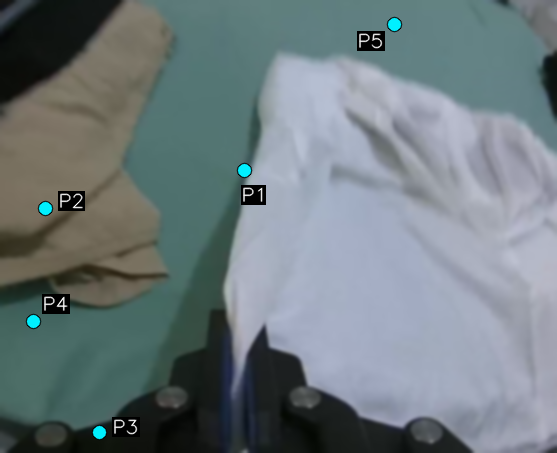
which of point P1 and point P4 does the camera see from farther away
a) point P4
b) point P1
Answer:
b
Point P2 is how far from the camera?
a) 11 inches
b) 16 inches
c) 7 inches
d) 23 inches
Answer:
c
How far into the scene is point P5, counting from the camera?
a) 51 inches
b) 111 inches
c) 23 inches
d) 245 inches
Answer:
c
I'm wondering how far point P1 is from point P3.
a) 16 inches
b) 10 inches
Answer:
b
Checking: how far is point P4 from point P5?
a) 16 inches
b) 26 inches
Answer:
b
